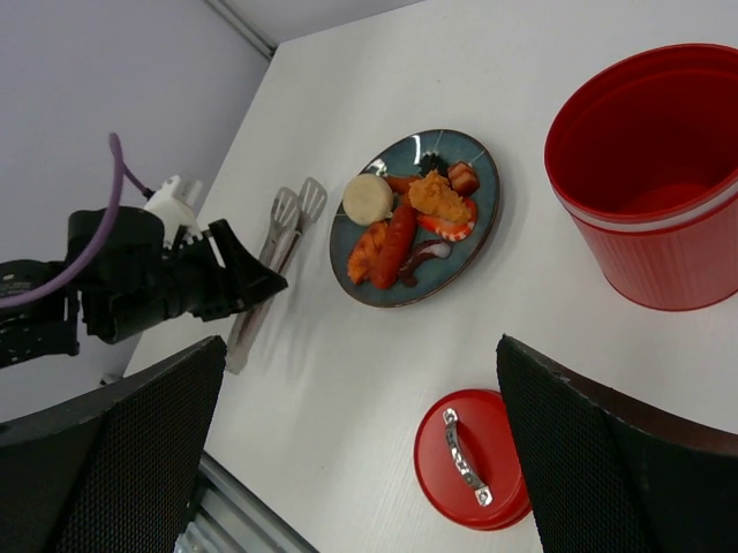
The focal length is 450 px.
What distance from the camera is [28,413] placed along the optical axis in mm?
750

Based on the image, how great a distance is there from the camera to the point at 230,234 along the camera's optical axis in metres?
0.463

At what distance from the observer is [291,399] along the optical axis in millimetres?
524

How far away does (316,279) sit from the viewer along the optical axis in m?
0.573

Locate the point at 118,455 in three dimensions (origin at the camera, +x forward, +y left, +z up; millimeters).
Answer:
(85, 48, -34)

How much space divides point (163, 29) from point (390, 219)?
0.621m

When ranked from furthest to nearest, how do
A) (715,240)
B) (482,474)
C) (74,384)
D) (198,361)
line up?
(74,384)
(482,474)
(715,240)
(198,361)

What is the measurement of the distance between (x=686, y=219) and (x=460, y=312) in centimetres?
23.3

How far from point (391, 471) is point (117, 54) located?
0.794m

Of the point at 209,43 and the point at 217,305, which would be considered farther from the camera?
the point at 209,43

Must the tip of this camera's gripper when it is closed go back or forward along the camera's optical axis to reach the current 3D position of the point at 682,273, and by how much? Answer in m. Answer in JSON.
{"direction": "forward", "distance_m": 0.120}

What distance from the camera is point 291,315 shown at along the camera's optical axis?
1.895 ft

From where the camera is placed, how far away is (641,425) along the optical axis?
78 mm

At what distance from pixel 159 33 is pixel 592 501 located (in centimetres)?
96.0

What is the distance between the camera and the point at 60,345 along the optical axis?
369mm

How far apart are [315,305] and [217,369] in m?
0.415

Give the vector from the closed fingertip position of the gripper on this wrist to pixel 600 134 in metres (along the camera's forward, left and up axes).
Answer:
(0.139, -0.152, 0.114)

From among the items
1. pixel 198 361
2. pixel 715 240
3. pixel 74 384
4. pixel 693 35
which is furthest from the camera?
pixel 74 384

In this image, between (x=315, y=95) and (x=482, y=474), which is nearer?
(x=482, y=474)

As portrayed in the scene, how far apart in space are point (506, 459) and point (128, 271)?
0.329m

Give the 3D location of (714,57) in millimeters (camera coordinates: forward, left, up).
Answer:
(236, -182, 118)

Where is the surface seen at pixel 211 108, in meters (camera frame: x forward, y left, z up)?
(0.893, 0.313, 0.341)

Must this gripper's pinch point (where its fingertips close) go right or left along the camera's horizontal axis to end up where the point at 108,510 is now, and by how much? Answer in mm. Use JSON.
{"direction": "left", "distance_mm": 45}

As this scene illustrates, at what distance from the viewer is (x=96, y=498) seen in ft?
0.258

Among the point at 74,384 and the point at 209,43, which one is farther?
the point at 209,43

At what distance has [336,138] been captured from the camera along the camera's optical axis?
2.167ft

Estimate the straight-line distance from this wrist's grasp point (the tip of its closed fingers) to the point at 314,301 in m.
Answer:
0.416
